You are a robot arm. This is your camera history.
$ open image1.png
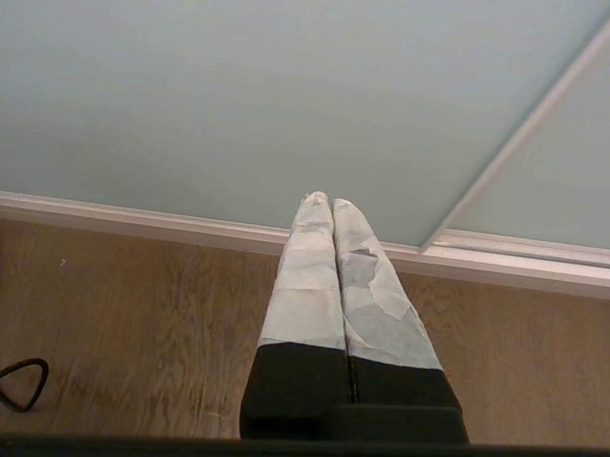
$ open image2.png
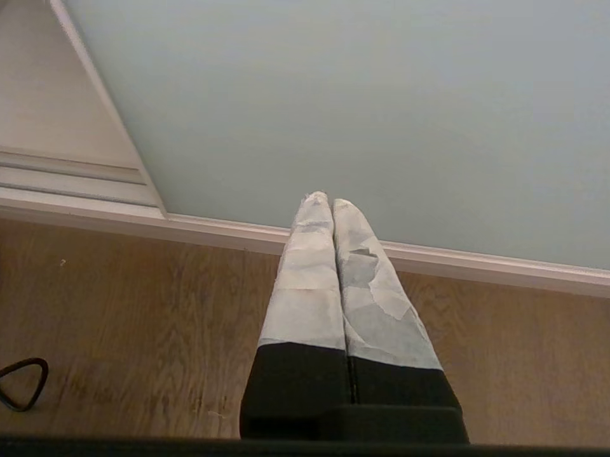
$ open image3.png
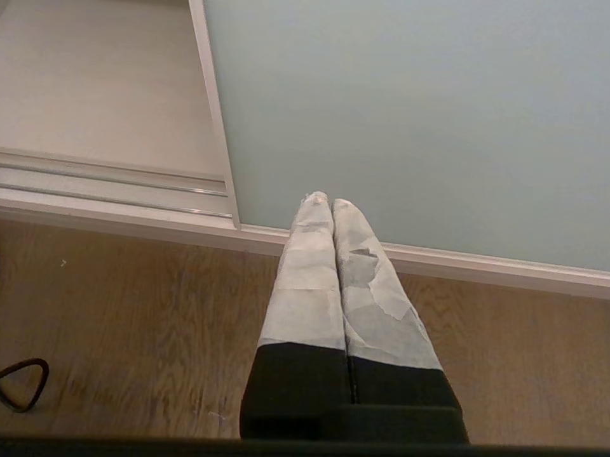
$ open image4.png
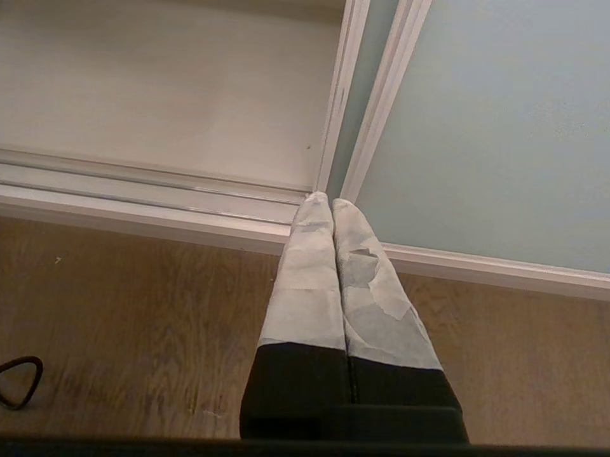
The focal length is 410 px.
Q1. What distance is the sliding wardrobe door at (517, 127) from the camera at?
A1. approx. 17.9 inches

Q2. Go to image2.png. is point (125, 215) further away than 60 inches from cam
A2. no

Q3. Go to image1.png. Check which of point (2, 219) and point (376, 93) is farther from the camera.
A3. point (2, 219)

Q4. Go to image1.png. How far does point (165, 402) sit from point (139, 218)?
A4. approx. 12.5 inches

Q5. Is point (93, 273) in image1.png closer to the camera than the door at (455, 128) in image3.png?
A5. no

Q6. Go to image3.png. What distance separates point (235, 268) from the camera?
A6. approx. 29.0 inches

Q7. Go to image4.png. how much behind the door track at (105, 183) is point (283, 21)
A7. approx. 6.2 inches

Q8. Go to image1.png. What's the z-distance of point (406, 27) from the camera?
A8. approx. 14.0 inches

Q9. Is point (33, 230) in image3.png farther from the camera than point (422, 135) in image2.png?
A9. yes

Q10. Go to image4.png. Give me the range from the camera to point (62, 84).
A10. approx. 31.3 inches

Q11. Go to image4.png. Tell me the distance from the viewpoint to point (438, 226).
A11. approx. 26.7 inches

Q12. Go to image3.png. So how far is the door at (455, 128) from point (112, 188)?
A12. approx. 23.0 inches

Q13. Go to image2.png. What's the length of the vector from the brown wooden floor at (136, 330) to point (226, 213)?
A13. approx. 9.8 inches

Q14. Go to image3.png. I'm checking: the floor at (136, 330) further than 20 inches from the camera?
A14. yes

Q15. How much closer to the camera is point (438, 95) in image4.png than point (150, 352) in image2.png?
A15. 9.6 inches

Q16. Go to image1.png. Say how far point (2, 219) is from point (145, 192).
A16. approx. 12.1 inches

